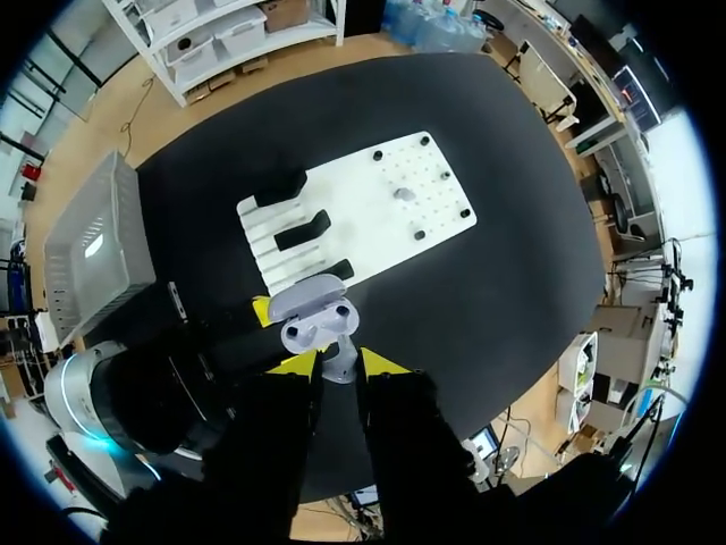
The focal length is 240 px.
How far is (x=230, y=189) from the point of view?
0.29 m

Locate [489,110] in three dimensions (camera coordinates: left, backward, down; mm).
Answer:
(-270, -330, -296)

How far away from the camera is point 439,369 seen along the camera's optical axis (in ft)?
0.97

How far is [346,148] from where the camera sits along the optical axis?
0.30 metres

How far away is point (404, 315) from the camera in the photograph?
296 mm

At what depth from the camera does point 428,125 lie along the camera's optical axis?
315mm

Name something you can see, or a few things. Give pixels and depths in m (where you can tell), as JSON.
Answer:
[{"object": "case", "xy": [312, 319], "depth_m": 0.138}, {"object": "pale earbud", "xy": [344, 365]}]

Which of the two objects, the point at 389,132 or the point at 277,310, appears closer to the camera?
the point at 277,310

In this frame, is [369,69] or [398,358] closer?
[398,358]

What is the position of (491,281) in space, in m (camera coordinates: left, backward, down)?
(-0.210, -0.307, 0.024)

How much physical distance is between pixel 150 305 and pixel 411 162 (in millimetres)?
440

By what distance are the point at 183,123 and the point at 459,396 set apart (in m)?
1.78

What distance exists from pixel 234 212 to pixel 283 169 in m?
0.09

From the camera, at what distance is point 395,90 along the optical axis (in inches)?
12.51

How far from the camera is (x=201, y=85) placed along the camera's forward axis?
101.5cm

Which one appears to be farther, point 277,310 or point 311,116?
point 311,116

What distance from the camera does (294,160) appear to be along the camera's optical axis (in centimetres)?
30.0

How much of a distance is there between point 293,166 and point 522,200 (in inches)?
14.66
